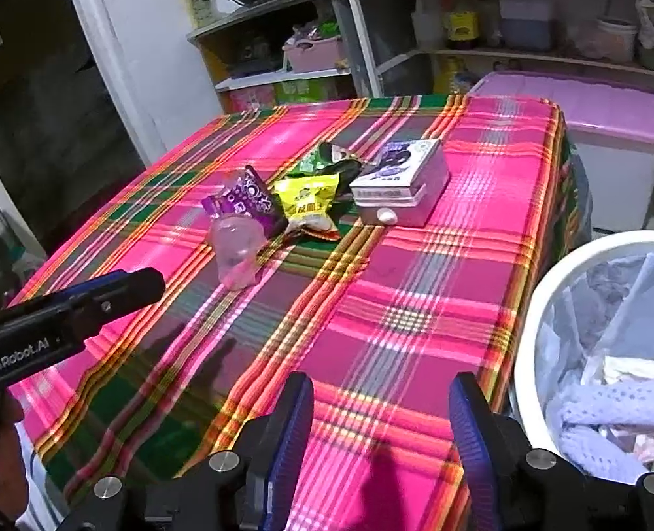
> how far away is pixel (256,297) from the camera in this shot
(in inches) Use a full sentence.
Seen from the camera, pixel (256,297) lies at a depth of 11.1 in.
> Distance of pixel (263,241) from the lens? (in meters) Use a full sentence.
The distance between the lens and pixel (263,241) is 0.304 m.
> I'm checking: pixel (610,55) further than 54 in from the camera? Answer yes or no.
no
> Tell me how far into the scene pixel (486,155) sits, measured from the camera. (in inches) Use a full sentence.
Pixel (486,155) appears at a camera distance of 13.2 in.
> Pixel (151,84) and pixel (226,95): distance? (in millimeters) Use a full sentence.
A straight line from pixel (151,84) to pixel (226,95) would be 327 mm long.
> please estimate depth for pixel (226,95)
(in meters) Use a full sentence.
Seen from the camera, pixel (226,95) lies at a depth of 1.512 m.
